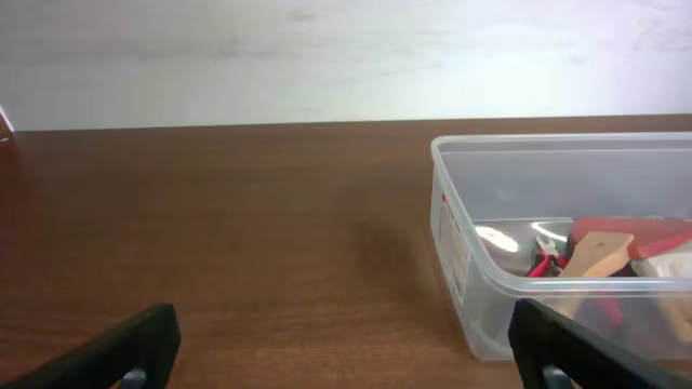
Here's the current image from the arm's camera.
Range to pixel x=332, y=68? Give it in millimeters. Digits only.
568
Work out how far pixel x=181, y=217 is from the container near x=460, y=249. Give it in millimeters. Digits only.
311
Is it the container near x=460, y=249 or pixel x=183, y=78 that's closer to the camera?
container near x=460, y=249
From this vantage point, how far off is pixel x=534, y=173? Give it in millimeters. Digits only.
355
which one is more distant pixel x=181, y=217 or pixel x=476, y=325
pixel x=181, y=217
How much distance lies between pixel x=183, y=78 and pixel x=155, y=343, point to point? Give it in millimeters. Digits only.
579
Find the distance between pixel x=155, y=343 and the camera. Give it in millimeters. Digits only.
84
